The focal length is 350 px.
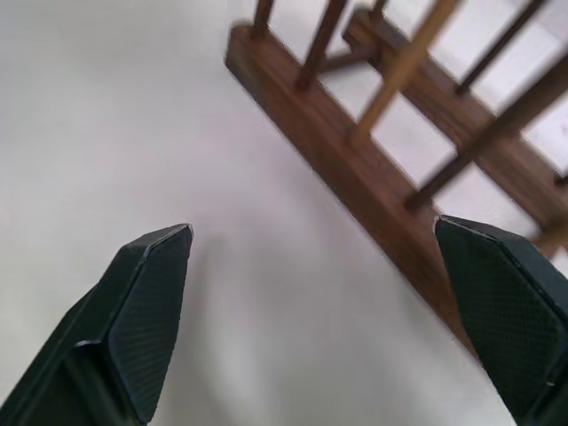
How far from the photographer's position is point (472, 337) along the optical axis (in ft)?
0.272

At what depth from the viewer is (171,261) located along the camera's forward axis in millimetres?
86

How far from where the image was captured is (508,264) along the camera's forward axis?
6.9cm

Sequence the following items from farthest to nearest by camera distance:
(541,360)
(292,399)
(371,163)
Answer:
(371,163) > (292,399) > (541,360)

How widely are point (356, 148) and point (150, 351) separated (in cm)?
12.0

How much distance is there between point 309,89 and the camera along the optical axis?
0.548ft

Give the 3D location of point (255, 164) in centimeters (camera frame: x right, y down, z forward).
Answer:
(-1.1, -2.2, 16.1)

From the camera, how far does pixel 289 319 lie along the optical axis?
0.126 metres

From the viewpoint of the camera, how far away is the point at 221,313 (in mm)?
120

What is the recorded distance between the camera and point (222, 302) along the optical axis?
0.122 meters

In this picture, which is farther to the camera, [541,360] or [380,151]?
[380,151]

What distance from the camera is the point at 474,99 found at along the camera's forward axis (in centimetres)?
21.3

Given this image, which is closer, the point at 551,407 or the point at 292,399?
the point at 551,407

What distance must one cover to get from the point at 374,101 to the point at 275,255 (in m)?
0.073

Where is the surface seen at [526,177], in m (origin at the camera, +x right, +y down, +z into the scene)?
(0.137, -0.020, 0.191)

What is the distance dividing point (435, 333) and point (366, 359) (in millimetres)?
34

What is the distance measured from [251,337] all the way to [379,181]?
0.273ft

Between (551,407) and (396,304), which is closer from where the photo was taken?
(551,407)

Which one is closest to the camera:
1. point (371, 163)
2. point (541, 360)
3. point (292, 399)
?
point (541, 360)

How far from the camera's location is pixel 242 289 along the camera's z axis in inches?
4.97

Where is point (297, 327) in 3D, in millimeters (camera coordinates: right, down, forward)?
(6, 41, 125)

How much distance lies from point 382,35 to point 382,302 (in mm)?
173

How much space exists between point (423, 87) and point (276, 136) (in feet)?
0.343
